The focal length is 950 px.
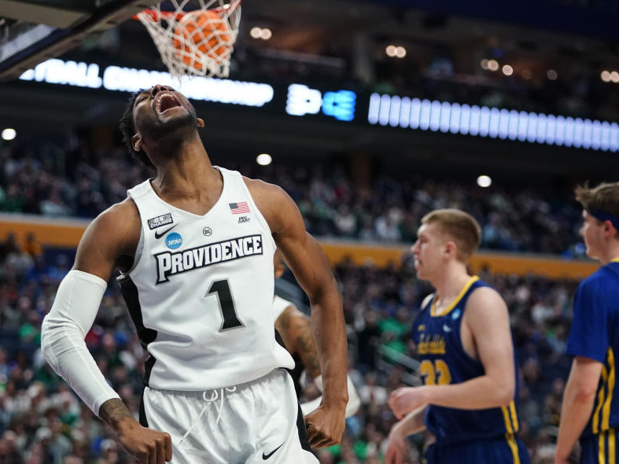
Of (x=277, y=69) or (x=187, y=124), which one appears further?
(x=277, y=69)

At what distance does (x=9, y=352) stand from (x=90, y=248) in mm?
10826

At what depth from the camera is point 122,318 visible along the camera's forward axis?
47.1 ft

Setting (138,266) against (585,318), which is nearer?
(138,266)

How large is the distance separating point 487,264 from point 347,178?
217 inches

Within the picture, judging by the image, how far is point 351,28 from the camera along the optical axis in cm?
2808

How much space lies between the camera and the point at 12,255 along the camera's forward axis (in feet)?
53.1

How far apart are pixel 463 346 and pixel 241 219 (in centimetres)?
181

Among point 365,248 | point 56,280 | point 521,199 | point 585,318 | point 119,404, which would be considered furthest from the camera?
point 521,199

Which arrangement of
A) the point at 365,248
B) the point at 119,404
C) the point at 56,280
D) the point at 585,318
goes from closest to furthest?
the point at 119,404, the point at 585,318, the point at 56,280, the point at 365,248

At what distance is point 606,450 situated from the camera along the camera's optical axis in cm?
416

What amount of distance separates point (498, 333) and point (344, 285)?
14898 mm

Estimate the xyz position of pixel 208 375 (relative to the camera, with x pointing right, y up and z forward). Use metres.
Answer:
(-0.32, -0.45, 2.99)

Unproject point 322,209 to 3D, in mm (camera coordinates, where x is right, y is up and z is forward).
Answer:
(322, 540, 22953)

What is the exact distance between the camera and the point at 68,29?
471cm

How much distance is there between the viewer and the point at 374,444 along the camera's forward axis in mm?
12830

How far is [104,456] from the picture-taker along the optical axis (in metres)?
10.4

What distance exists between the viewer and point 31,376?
40.1ft

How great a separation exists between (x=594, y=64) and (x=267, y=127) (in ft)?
42.6

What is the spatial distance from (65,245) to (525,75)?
62.7ft

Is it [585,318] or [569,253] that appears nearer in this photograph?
[585,318]

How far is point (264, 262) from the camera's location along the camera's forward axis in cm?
314

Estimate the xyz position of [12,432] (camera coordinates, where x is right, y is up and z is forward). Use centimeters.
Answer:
(-329, -222, 1054)
